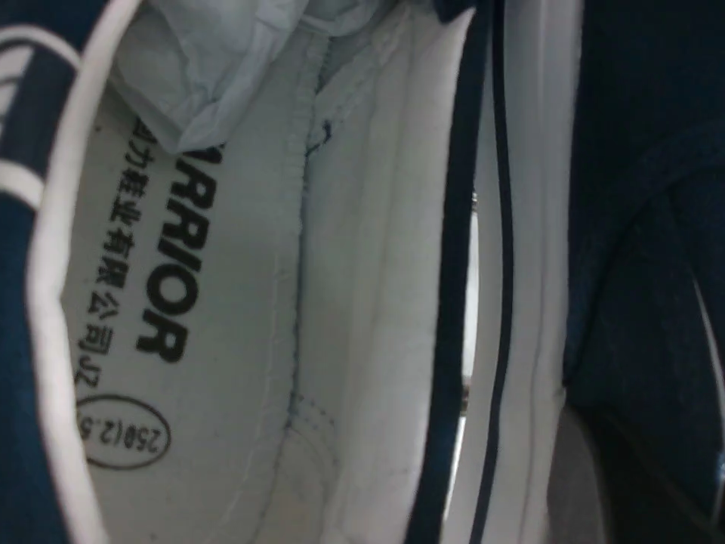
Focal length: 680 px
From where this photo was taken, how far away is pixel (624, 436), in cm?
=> around 10.2 cm
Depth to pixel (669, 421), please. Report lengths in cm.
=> around 9.8 cm
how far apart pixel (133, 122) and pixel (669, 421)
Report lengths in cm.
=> around 9.2 cm
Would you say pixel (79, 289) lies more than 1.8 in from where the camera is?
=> yep
